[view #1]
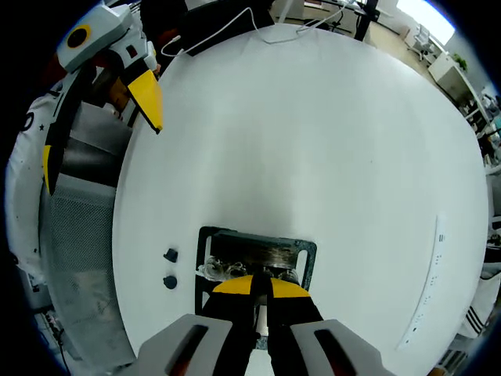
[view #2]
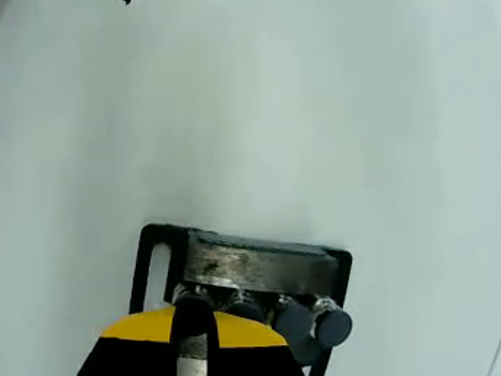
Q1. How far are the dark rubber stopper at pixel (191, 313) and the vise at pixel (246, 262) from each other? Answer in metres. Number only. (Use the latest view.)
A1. 0.039

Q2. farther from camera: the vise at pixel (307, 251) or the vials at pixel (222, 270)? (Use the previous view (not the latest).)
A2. vise

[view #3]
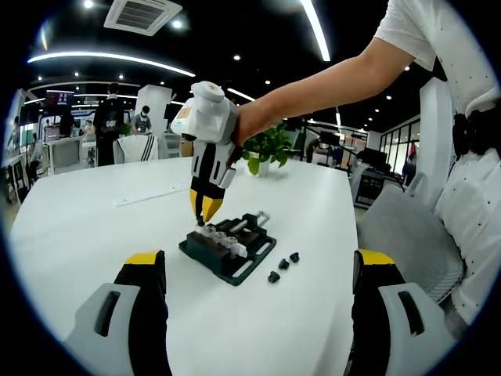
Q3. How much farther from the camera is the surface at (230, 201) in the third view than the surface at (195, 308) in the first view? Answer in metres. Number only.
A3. 0.344

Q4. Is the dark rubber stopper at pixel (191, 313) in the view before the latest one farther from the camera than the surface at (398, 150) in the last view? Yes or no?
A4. No

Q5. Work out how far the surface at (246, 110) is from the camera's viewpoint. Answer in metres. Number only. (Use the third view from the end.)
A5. 0.206

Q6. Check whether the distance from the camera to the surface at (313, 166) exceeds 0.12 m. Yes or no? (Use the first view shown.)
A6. Yes

